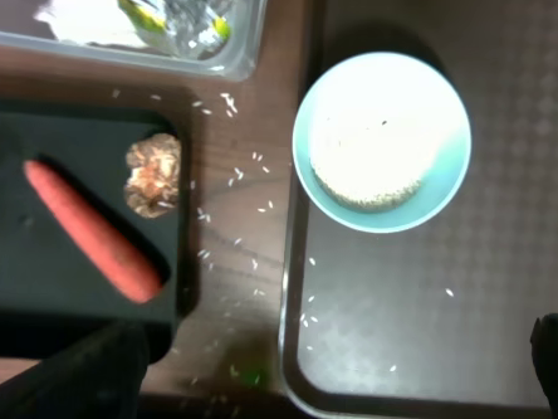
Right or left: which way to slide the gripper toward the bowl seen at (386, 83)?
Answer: right
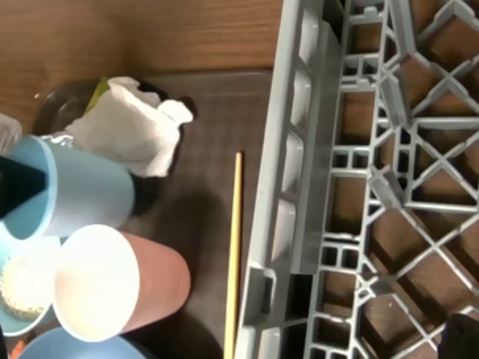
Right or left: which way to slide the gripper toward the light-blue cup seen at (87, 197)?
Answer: left
